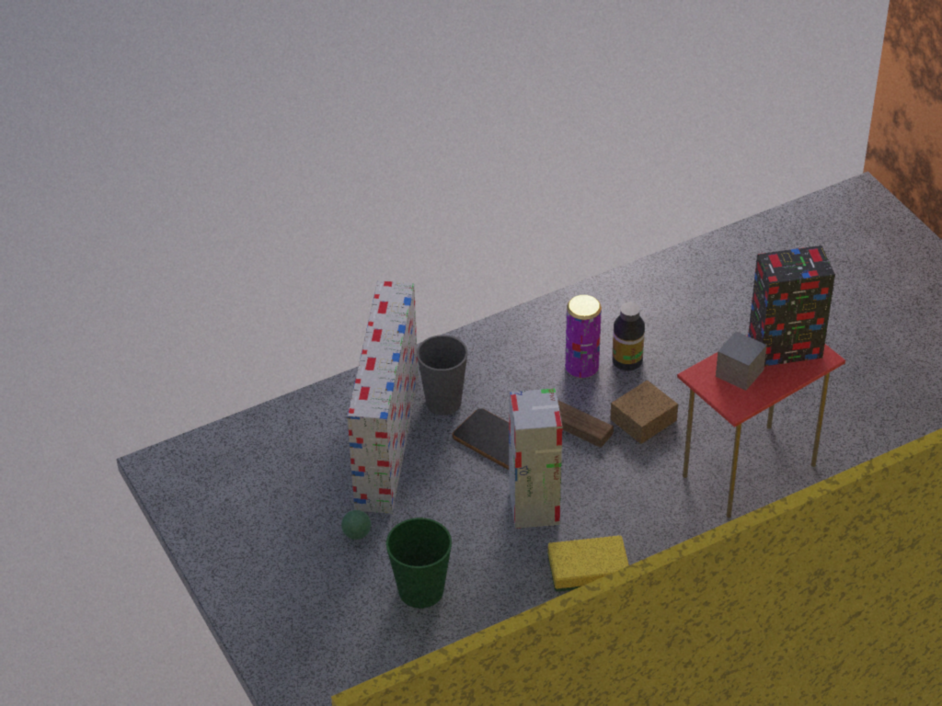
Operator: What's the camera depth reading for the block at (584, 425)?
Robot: 314 cm
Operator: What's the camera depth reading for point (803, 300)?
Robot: 286 cm
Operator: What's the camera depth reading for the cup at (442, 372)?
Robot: 310 cm
